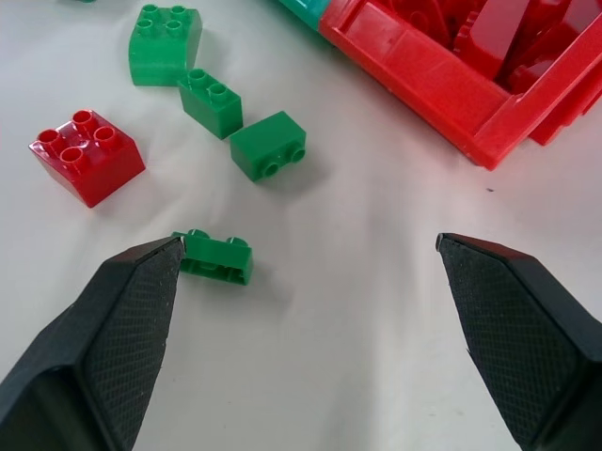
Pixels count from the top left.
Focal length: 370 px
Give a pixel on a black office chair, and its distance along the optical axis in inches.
There isn't a black office chair in this view.
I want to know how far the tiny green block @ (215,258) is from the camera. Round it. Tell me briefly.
The tiny green block @ (215,258) lies at roughly 6 in from the camera.
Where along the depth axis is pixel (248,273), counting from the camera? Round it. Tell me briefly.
From the viewpoint of this photo, pixel (248,273) is 6 in away.
